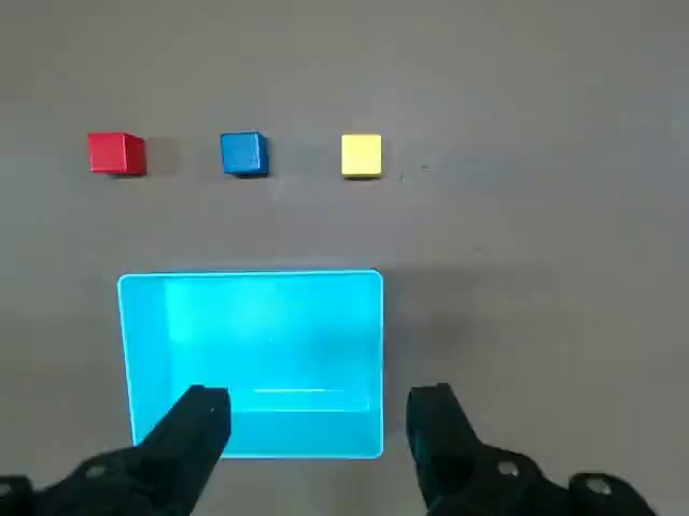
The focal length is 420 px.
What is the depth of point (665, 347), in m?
0.594
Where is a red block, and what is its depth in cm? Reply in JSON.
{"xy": [115, 152], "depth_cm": 52.8}
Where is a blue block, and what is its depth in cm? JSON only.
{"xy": [244, 152], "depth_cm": 52.3}
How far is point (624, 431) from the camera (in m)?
0.615
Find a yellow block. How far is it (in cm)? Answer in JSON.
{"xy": [362, 156], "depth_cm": 52.1}
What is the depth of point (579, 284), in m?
0.584
